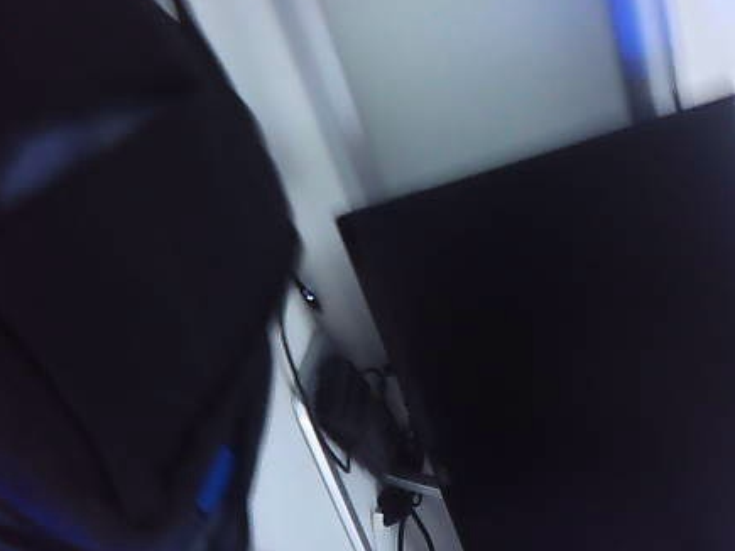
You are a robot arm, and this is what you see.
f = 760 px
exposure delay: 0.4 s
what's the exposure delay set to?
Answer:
the exposure delay is 0.4 s.
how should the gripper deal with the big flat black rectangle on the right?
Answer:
move slowly around it and avoid pressing on its flat face or snagging the cords next to it.
Can you tell how far the backpack at (44, 293) is from the camera in mm?
Answer:
283
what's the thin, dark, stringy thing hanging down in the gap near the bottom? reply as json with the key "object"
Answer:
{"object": "cable"}
500 millimetres — is pixel (141, 475) closer than that to the camera? (yes/no)
Answer:
Yes
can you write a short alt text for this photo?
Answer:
a blurry, tilted view of a big dark rectangular panel and a dark fabric item against a pale background, with some black cords between them.
How much distance lies between pixel (95, 528) and the backpack at (44, 293), point to point in mm?
Answer:
85
